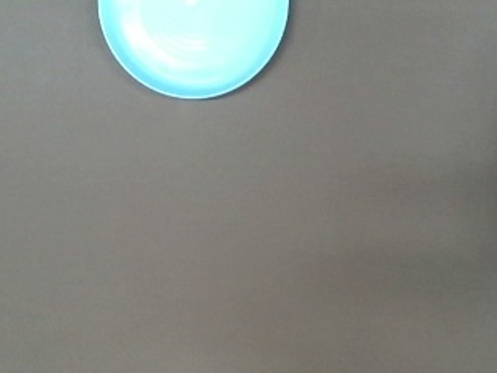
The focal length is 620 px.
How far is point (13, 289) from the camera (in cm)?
66.2
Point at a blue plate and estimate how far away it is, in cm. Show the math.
Pixel: (194, 0)
Edges: (97, 0), (289, 0)
Apparent span = 289 - 97 = 192 px
True span: about 18.7 cm
Distance from the camera = focal length * true span / apparent span = 620 * 18.7 / 192 = 60.4 cm
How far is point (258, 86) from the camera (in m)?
0.621
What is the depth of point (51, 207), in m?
0.647
